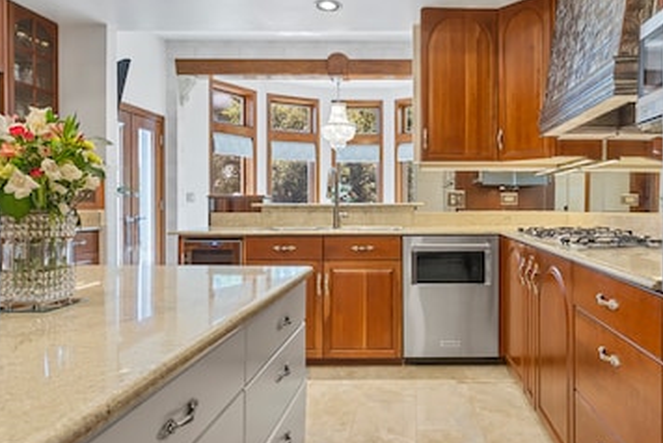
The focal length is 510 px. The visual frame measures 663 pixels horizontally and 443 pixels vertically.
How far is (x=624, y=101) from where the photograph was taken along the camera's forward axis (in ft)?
5.85

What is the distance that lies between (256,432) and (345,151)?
7.17 metres

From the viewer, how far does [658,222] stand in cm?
230

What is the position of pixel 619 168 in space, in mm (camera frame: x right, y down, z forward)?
(1659, -304, 2689)

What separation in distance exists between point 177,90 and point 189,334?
551 cm

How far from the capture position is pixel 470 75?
11.1 feet

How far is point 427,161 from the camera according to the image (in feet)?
11.5

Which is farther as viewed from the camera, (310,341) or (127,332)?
(310,341)

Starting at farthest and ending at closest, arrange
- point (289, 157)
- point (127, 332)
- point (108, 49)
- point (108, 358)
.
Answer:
point (289, 157), point (108, 49), point (127, 332), point (108, 358)

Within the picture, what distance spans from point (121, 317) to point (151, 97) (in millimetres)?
4917

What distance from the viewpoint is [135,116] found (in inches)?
214

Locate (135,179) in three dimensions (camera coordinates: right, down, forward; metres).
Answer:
(-1.90, -0.43, 5.53)

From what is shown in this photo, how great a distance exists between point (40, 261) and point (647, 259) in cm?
170

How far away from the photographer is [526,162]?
10.7ft

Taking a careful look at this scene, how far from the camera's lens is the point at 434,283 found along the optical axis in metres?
3.47

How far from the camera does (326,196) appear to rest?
25.8 feet

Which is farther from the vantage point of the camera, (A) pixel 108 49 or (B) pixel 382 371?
(A) pixel 108 49

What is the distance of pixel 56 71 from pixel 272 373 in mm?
3797

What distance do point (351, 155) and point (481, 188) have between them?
461 centimetres

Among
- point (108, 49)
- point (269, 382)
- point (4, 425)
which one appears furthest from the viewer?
point (108, 49)

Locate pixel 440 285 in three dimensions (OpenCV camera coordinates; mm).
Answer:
(773, 443, 3459)

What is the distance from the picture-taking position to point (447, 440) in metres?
2.40

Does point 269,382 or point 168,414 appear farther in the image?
point 269,382
